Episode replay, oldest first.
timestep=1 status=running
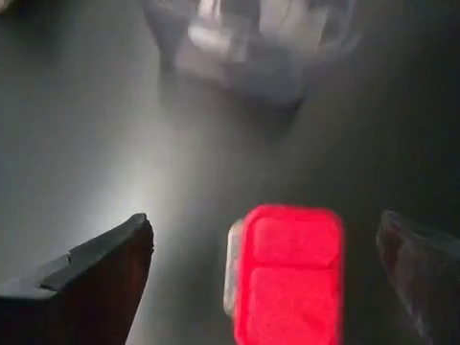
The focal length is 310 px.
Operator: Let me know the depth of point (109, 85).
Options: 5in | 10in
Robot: 10in
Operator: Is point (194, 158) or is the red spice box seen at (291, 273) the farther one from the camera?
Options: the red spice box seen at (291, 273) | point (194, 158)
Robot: point (194, 158)
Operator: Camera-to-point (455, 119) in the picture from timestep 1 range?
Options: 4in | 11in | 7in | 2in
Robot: 11in
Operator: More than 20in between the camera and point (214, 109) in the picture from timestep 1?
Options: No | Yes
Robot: No
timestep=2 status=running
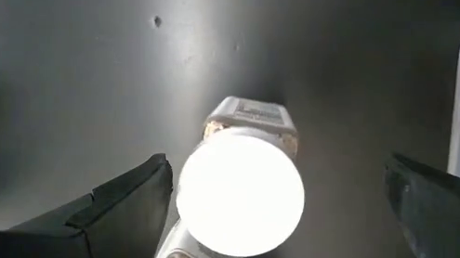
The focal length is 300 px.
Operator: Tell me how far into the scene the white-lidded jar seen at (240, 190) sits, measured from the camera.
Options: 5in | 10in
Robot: 5in
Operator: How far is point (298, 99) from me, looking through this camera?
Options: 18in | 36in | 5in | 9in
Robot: 9in
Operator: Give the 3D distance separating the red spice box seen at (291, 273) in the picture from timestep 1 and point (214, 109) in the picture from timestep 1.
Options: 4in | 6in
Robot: 6in
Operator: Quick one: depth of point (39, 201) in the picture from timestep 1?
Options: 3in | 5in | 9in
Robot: 9in
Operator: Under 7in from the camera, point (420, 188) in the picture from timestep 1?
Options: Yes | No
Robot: No
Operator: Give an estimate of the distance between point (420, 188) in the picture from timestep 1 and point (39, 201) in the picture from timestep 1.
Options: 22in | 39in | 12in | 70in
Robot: 12in
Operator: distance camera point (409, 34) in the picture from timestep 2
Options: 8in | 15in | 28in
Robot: 8in
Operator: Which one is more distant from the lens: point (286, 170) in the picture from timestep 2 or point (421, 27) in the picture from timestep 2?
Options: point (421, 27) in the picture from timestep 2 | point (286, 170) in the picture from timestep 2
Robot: point (421, 27) in the picture from timestep 2
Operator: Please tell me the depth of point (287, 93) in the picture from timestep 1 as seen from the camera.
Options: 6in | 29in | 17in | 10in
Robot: 10in
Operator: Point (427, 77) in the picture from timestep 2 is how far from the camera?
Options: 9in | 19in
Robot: 9in
